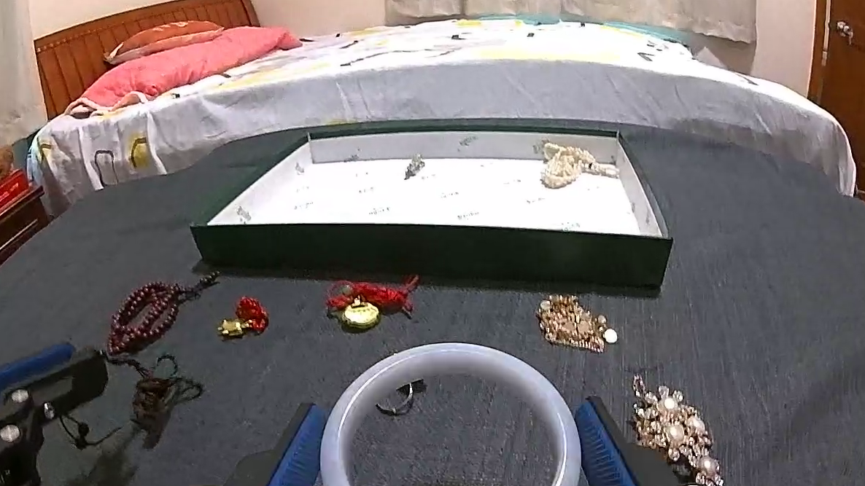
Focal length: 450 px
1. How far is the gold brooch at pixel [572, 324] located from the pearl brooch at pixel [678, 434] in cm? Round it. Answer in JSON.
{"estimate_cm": 9}
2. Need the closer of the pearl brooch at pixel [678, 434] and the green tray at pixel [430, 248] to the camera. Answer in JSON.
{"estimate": "pearl brooch"}
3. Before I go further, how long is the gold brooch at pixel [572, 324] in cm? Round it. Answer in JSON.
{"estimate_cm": 4}
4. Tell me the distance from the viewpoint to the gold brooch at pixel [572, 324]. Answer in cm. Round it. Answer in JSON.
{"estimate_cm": 23}
